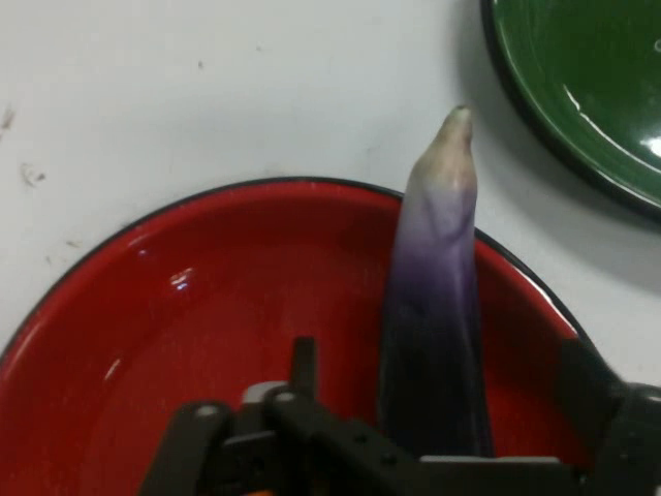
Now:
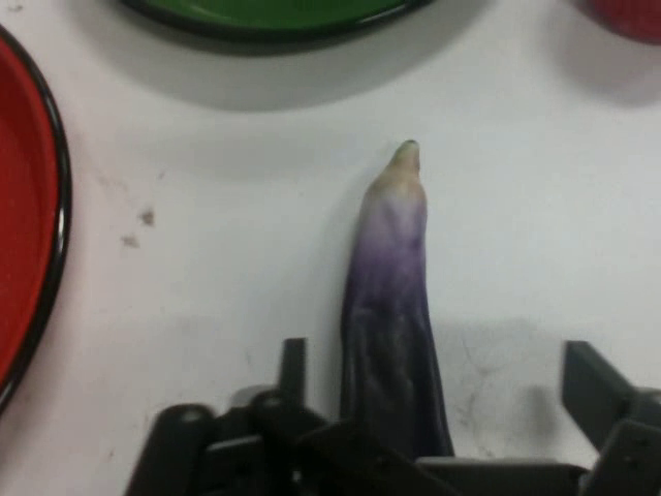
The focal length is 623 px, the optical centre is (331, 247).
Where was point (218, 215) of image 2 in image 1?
out of view
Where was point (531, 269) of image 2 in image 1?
out of view
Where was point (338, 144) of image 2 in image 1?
out of view
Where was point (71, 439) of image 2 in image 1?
out of view
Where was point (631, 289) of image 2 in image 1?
out of view
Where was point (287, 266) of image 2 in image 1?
out of view
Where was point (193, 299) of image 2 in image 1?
out of view
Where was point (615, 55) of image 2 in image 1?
out of view
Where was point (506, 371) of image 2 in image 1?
out of view
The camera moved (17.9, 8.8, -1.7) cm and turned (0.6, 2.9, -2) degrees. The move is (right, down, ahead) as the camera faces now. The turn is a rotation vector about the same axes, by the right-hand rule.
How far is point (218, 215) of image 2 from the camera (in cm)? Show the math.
Same point in image 1: out of view, so can't triangulate
Estimated depth ≈ 24.9 cm
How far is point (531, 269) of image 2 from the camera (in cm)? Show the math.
Same point in image 1: out of view, so can't triangulate
Estimated depth ≈ 22.8 cm
